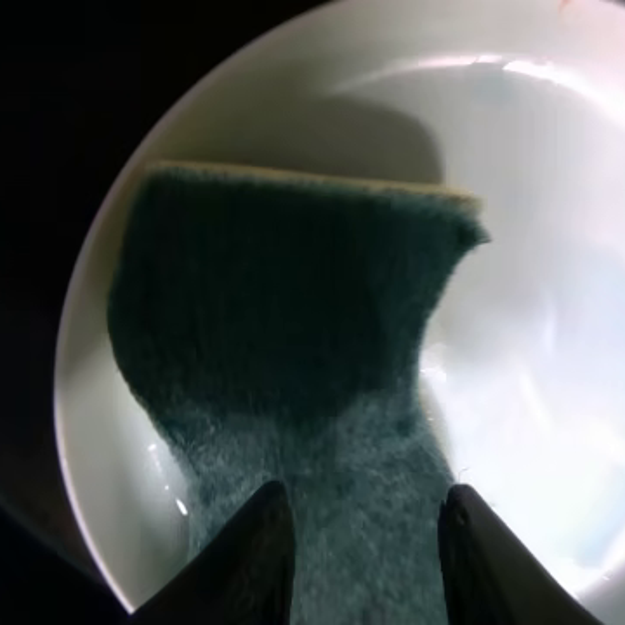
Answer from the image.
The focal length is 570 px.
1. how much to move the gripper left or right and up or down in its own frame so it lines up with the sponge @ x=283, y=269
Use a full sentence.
To line the gripper up with the sponge @ x=283, y=269 in its own frame, it should move 0.015 m to the left and 0.031 m up.
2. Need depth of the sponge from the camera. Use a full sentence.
The picture puts the sponge at a depth of 0.111 m.
